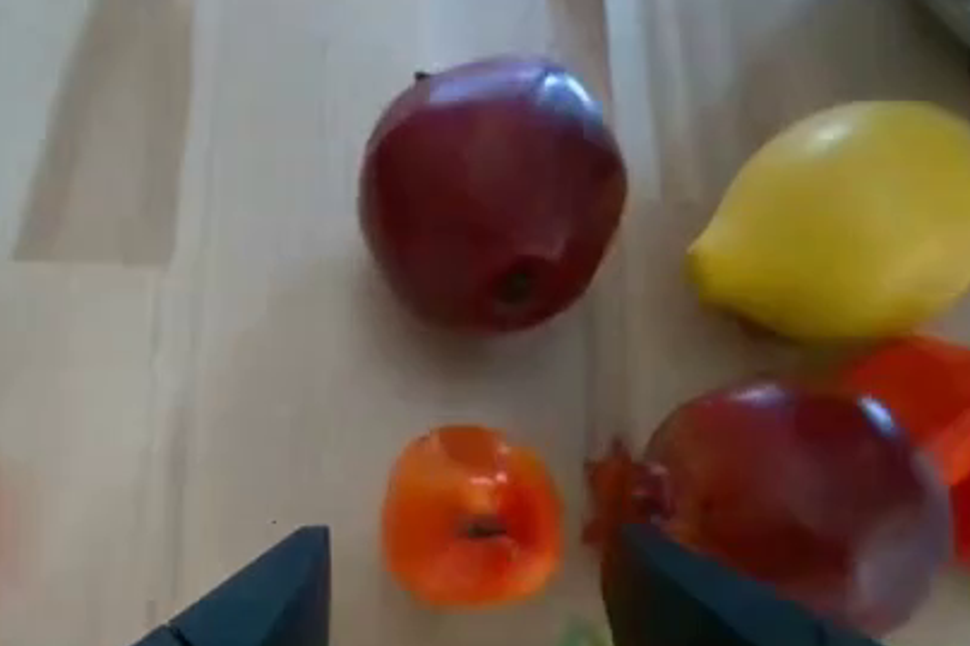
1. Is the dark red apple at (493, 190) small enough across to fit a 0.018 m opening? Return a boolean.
False
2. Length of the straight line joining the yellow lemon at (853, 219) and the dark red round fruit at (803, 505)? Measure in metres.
0.052 m.
